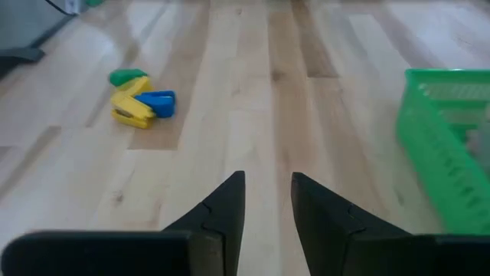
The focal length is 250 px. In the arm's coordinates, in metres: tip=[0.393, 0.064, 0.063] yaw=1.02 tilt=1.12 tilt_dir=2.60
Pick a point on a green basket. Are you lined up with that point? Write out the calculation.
Green basket: at (446, 96)
Where the gripper would land if lowered vertically: (262, 248)
Offset right in the image ≈ 0.163 m
Offset up in the image ≈ 0.113 m
Image right, in the arm's axes = (cos(yaw), sin(yaw)) = (cos(1.02), sin(1.02)) = (0.523, 0.852)
Image up, in the arm's axes = (-sin(yaw), cos(yaw)) = (-0.852, 0.523)
Move = offset right × image right + offset up × image up = 0.163 × (0.523, 0.852) + 0.113 × (-0.852, 0.523) = (-0.011, 0.198) m
Target = tip + move = (0.393, 0.064) + (-0.011, 0.198) = (0.382, 0.262) m
Length of the move = √((-0.011)² + 0.198²) = 0.198 m
Lined up (within 0.02 m)? 0.198 ≥ 0.02, so no
